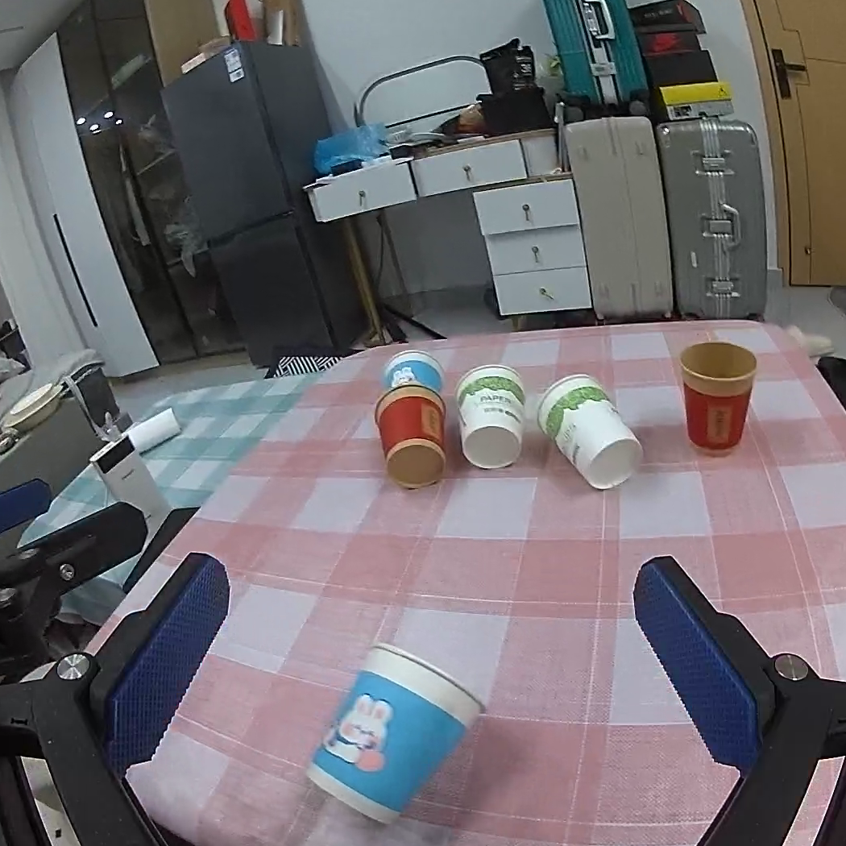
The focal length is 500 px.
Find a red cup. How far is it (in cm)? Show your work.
Location: (410, 411)
Edge pixels: (408, 384), (411, 488)
Size in pixels = √((411 − 408)² + (488 − 384)²) = 104 px
Physical size ≈ 10.2 cm
Depth = focal length × physical size ÷ size in pixels = 500 × 10.2 ÷ 104 = 49.0 cm
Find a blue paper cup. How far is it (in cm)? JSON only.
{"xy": [401, 716], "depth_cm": 19.3}
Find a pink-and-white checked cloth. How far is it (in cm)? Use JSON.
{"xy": [580, 790], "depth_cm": 19.9}
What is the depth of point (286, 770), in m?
0.242
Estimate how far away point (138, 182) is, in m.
2.003
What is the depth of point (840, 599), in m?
0.231
